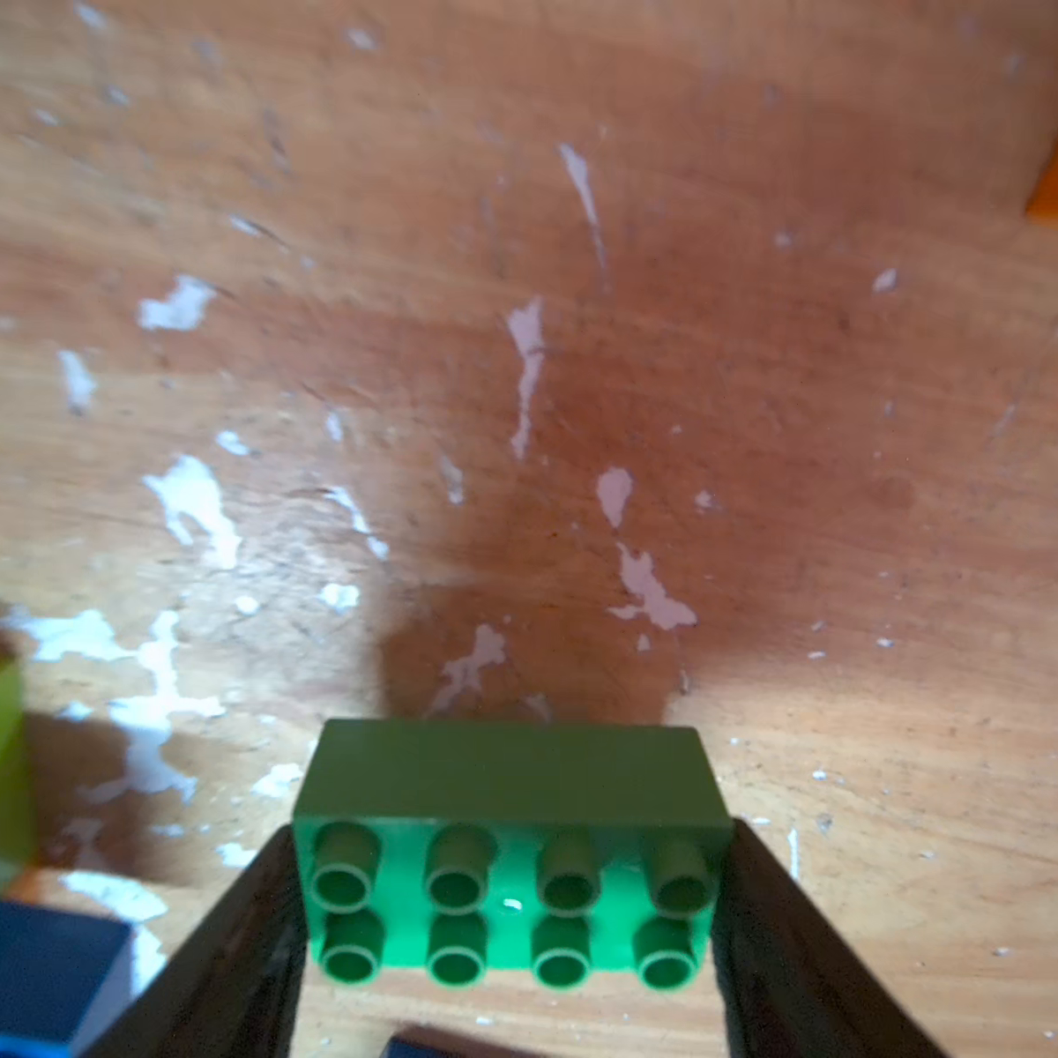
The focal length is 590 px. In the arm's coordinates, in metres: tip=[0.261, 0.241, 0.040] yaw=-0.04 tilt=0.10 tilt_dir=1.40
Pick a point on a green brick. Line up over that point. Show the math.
Green brick: pixel (515, 824)
Where the gripper would land: (518, 855)
Gap right in the image: about -0.001 m
Gap up in the image: about 0.016 m
Image right, in the arm's axes = (cos(yaw), sin(yaw)) = (cos(-0.04), sin(-0.04)) = (0.999, -0.040)
Image up, in the arm's axes = (-sin(yaw), cos(yaw)) = (0.040, 0.999)
Move = gap right * image right + gap up * image up = -0.001 * (0.999, -0.040) + 0.016 * (0.040, 0.999) = (0.000, 0.016) m
Goal = tip + move = (0.261, 0.241) + (0.000, 0.016) = (0.261, 0.257) m
Distance to move = sqrt(0.000^2 + 0.016^2) = 0.016 m
Lined up before the move (within 0.02 m)? 0.016 < 0.02, so yes
